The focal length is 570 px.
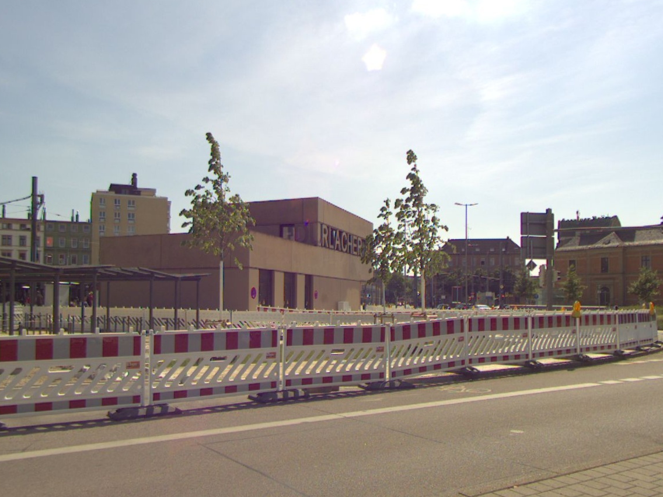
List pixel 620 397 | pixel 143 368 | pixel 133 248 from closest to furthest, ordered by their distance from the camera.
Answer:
pixel 620 397 → pixel 143 368 → pixel 133 248

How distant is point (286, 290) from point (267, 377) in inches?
932

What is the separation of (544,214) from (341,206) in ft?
45.5

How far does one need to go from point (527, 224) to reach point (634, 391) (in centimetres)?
2354

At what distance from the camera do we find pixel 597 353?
14684mm

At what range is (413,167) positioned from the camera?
1819 centimetres

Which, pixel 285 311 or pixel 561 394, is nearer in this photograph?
pixel 561 394

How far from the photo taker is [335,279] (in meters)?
39.1

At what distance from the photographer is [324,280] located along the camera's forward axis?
122ft

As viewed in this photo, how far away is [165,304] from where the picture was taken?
28041 millimetres

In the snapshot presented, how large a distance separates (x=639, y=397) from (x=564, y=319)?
5662 mm

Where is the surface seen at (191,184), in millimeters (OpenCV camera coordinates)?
(-3652, -1600, 14689)

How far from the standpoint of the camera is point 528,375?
1090 centimetres

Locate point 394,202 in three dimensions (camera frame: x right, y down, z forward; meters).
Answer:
(1.90, -1.35, 17.99)

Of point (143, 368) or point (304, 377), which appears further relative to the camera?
point (143, 368)

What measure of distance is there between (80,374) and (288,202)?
25953mm

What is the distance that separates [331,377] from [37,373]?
22.2ft

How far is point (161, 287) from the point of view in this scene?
28.3m

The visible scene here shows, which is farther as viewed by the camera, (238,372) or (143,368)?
(143,368)

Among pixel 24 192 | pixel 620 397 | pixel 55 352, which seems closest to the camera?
pixel 55 352

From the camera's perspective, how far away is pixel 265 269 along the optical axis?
97.0ft

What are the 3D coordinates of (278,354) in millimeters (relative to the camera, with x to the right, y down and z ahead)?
(-1439, 2696, 15047)

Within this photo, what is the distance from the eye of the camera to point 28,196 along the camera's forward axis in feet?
86.1
